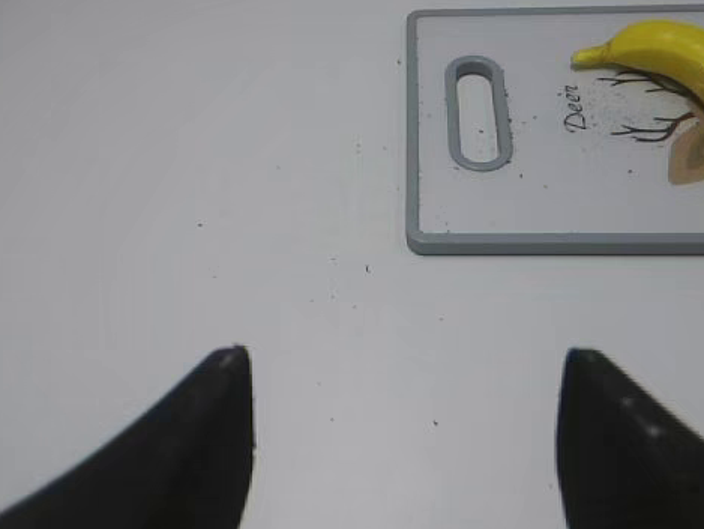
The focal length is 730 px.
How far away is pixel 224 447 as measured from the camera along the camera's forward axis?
10.6 cm

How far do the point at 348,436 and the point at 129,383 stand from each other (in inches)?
4.52

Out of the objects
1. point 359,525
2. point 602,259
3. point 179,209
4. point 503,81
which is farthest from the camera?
point 503,81

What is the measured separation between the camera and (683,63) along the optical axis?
17.95 inches

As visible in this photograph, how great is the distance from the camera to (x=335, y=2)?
22.22 inches

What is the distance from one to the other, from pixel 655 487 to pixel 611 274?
1.103ft

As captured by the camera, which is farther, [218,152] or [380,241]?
[218,152]

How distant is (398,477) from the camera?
34.6cm

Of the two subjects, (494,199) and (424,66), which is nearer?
(494,199)

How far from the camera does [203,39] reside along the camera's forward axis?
0.546 metres

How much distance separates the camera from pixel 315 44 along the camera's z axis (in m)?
0.536

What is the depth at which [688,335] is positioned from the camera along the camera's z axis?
14.83 inches

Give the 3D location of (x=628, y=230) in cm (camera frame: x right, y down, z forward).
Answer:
(15.7, -1.9, 41.2)

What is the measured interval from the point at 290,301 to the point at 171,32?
265mm

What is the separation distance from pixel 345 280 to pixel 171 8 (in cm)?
29.7

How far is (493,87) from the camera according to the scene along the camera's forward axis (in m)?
0.490

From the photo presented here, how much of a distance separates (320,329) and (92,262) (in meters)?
0.141

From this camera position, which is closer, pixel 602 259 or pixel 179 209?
pixel 602 259

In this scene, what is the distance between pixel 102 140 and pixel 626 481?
1.494 ft

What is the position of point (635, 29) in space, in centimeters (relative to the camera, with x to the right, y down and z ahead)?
(19.1, -15.8, 47.8)

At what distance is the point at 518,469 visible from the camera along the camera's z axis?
34.3cm

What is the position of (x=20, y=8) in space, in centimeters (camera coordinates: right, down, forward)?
(-26.0, -20.1, 58.4)

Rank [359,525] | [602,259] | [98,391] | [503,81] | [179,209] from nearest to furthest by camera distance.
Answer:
[359,525] < [98,391] < [602,259] < [179,209] < [503,81]
